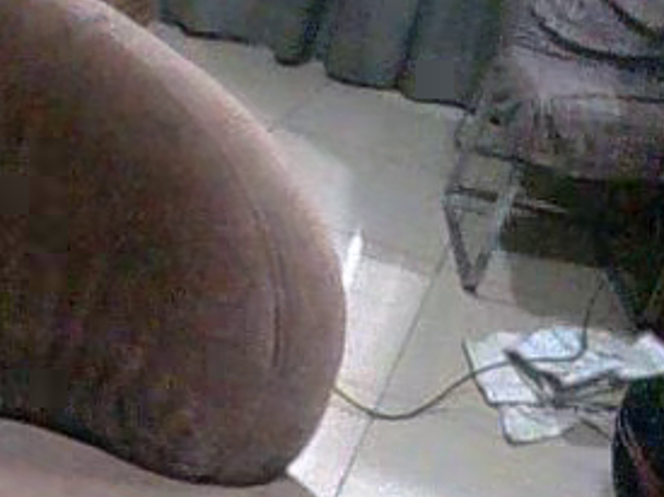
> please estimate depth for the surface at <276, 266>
66.6 centimetres
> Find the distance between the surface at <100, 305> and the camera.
68.5 centimetres
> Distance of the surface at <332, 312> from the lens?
70.1 centimetres
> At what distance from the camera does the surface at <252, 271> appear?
65.8 centimetres
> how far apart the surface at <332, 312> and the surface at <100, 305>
16.5 centimetres
